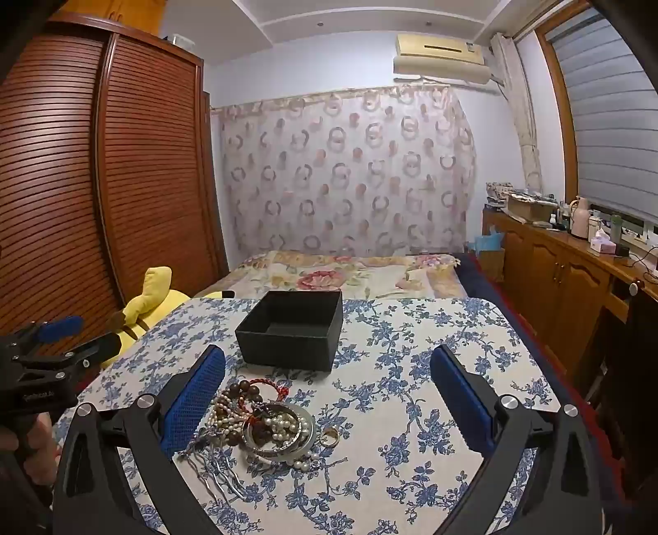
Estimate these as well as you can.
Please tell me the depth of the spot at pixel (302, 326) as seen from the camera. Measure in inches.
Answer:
16.7 in
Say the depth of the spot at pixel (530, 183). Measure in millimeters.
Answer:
1459 mm
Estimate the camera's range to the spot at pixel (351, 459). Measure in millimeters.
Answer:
195 mm
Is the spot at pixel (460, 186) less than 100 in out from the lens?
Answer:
yes
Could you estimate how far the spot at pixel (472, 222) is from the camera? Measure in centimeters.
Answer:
202.2 cm
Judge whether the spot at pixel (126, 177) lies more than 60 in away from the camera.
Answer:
no
